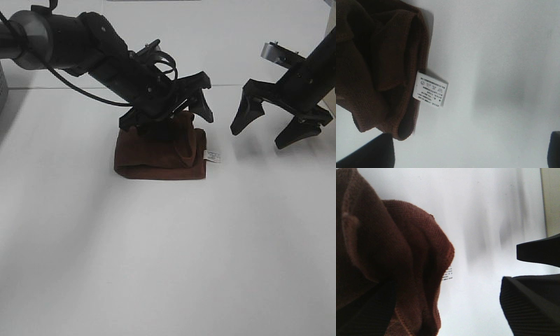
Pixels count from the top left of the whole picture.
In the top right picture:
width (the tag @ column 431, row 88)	1.2 inches
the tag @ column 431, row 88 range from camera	7.4 inches
